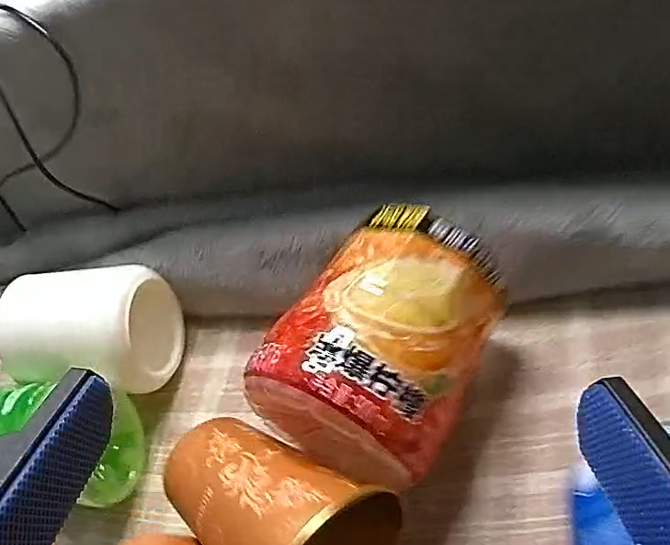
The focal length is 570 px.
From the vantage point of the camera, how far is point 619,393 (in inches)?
3.83

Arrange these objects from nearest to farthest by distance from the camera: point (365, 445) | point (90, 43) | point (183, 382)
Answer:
point (365, 445) → point (90, 43) → point (183, 382)

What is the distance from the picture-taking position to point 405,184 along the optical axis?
0.951 ft

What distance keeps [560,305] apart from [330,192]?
0.133 meters

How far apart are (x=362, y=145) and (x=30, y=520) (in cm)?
23.6

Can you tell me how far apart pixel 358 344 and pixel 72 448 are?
11.3cm

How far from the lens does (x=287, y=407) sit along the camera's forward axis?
19.8cm

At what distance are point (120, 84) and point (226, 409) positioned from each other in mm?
179

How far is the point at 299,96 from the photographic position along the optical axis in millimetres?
261

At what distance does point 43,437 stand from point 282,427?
0.133 m

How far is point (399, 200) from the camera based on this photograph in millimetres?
279

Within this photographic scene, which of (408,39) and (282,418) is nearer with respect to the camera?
(282,418)

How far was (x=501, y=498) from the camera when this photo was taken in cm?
21.9

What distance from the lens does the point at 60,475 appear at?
8.8 centimetres

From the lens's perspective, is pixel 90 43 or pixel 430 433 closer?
pixel 430 433

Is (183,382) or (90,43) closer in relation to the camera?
(90,43)

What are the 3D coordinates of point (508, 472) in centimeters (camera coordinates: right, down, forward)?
(7.4, 8.7, 22.5)

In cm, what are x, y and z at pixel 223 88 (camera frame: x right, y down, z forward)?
(-5.5, -8.9, 26.3)

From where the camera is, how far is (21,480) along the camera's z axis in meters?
0.076

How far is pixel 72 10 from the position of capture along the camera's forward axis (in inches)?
9.38

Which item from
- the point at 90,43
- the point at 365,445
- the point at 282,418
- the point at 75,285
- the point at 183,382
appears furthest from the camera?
the point at 183,382

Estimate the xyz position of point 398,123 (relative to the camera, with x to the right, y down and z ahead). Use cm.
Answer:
(3.1, -7.1, 26.5)

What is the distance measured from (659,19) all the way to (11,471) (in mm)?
269
